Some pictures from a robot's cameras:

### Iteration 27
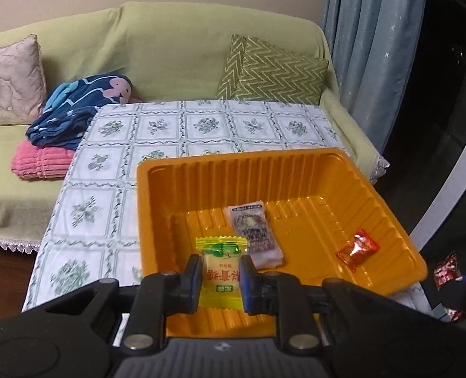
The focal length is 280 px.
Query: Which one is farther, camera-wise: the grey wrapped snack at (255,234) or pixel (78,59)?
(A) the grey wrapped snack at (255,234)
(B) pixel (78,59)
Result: B

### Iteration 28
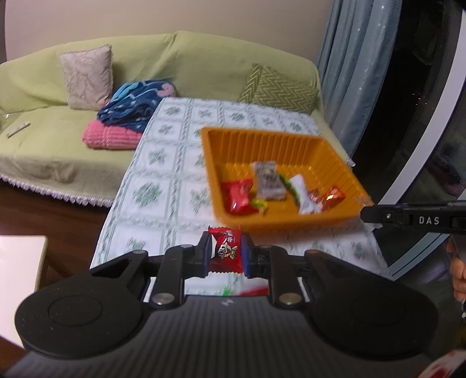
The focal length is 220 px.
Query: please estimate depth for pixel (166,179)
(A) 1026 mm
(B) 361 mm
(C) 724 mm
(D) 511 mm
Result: B
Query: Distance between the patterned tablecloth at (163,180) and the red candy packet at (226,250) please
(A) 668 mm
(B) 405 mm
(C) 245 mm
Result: C
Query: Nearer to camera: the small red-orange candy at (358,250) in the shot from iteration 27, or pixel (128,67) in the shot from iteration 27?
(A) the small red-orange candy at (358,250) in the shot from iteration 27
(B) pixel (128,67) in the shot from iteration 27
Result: A

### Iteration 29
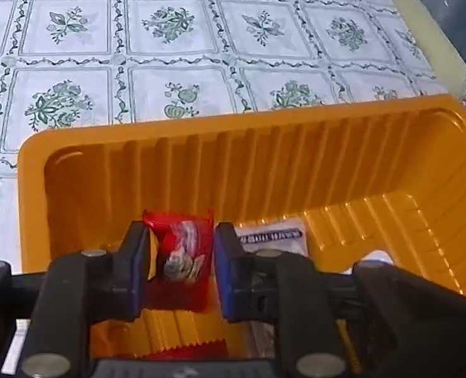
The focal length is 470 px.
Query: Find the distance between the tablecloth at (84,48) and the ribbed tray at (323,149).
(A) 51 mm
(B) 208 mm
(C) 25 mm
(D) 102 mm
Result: B

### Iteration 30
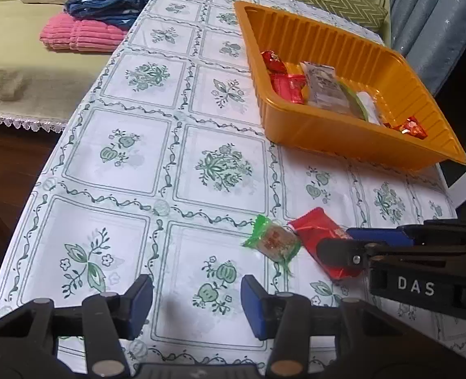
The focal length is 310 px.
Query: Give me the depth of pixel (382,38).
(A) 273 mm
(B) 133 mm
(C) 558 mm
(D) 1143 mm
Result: D

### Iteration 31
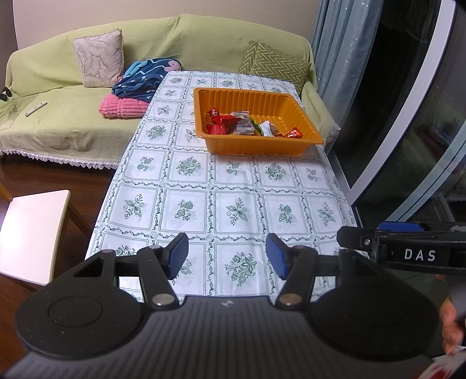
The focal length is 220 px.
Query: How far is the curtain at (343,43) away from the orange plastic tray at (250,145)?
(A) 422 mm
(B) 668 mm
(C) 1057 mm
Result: C
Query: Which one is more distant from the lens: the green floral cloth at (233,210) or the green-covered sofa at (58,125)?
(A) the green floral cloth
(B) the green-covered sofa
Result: B
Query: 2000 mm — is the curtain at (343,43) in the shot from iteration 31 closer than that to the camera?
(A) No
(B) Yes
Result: B
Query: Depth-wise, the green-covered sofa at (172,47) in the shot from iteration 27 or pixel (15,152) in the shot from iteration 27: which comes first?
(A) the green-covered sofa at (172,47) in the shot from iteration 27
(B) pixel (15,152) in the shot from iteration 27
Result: B
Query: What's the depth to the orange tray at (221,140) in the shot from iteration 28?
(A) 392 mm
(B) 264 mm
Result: A
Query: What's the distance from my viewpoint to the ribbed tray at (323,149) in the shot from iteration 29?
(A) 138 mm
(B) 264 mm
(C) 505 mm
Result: B
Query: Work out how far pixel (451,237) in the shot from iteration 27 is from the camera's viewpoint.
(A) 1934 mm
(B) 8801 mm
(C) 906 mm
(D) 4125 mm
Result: C
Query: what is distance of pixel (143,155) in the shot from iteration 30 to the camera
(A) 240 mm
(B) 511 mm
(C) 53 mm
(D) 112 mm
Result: A
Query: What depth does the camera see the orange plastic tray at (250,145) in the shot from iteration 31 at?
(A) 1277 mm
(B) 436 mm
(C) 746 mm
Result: B
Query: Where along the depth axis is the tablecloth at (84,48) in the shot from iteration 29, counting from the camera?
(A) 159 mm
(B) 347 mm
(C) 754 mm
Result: B
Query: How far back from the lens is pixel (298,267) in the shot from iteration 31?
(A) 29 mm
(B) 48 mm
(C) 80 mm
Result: C
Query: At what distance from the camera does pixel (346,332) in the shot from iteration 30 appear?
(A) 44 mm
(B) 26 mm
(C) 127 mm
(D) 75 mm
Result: D
